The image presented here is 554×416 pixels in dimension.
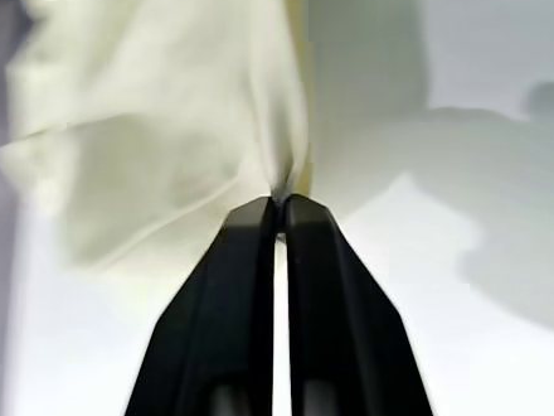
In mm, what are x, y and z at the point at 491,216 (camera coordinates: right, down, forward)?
(73, 3, 124)

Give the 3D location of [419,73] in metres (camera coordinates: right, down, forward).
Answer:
(0.057, -0.053, 0.146)

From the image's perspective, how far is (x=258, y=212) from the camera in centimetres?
8.4

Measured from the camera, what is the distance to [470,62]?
0.13m

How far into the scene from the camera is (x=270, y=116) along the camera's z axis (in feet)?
0.37

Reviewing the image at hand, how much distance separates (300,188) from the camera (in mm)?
108

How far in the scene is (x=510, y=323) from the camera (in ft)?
0.39

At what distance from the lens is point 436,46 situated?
0.14 metres

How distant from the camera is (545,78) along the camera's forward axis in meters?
0.12

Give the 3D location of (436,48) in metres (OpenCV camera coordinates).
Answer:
(0.062, -0.062, 0.142)

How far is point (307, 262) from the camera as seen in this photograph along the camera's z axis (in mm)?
68

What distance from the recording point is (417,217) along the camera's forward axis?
0.14m
